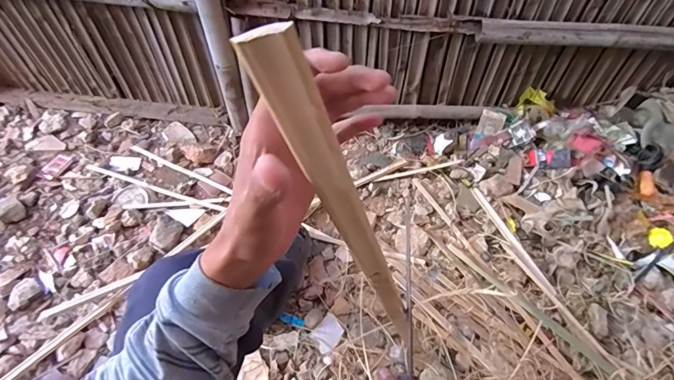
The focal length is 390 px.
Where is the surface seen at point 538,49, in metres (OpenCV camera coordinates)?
(0.618, -0.431, 1.180)

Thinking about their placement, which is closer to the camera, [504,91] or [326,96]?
[326,96]

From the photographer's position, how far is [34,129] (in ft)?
4.647

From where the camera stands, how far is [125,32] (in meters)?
1.210

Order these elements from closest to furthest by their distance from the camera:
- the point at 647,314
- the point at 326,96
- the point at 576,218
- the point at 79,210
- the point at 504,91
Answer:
the point at 326,96 → the point at 647,314 → the point at 576,218 → the point at 79,210 → the point at 504,91

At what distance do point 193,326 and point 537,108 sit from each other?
52.15 inches

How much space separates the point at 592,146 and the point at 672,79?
1.266 ft

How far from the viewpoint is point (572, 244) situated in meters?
1.029

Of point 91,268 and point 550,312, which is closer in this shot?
point 550,312

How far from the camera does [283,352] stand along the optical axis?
92.7cm

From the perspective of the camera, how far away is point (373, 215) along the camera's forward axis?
1.153m

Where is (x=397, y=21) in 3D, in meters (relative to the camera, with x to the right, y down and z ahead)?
(0.171, -0.475, 1.086)

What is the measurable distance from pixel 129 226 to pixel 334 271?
0.624 metres

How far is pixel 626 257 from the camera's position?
41.28 inches

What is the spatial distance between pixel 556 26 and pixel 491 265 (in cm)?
69.9

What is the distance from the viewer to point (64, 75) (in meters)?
1.403

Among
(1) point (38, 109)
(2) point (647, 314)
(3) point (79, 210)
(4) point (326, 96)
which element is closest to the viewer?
(4) point (326, 96)

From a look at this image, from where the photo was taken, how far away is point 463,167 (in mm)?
1240

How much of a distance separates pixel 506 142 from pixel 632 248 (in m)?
0.459

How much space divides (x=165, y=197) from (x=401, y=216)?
0.737 m

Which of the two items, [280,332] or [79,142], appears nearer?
[280,332]

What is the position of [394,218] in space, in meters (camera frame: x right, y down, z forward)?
(0.170, 0.086, 1.145)

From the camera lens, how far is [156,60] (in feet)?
4.253
